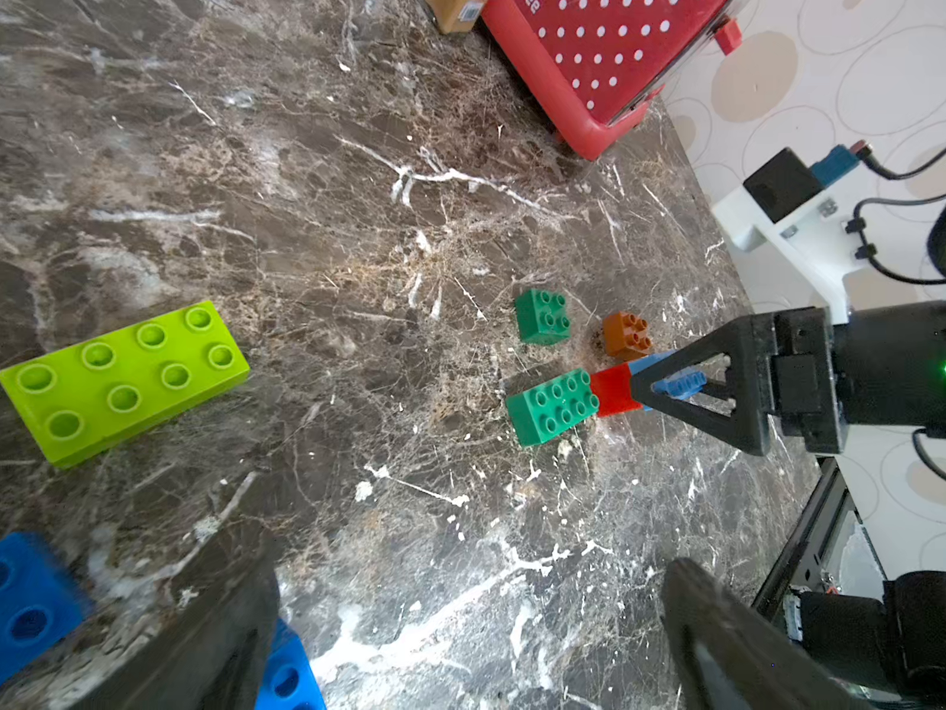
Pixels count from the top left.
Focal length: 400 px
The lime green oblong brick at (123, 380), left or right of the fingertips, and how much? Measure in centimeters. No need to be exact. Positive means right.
-12
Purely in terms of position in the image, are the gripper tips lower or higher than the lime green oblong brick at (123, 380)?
lower
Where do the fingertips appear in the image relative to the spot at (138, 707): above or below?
above
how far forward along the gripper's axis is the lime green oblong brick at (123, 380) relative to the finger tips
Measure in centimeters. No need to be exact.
6
